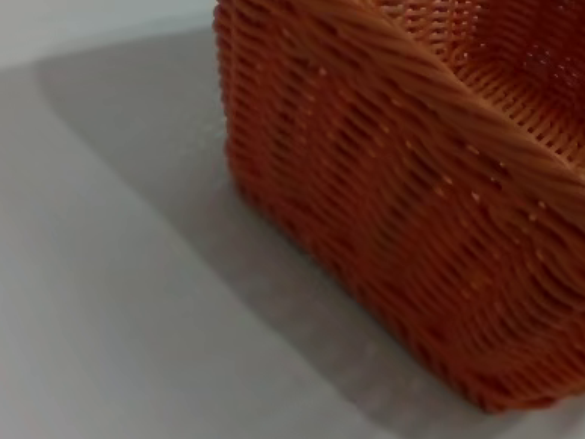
Q1. How much is the distance from point (244, 41) to the orange basket at pixel (508, 136)? Give it in cm. Tell me briefly.
A1. Straight line: 9.1 cm.

